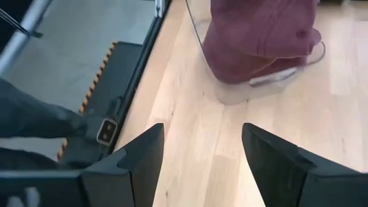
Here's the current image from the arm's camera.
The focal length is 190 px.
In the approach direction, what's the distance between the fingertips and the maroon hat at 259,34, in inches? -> 7.2 in.
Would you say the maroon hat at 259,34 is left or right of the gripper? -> Right.
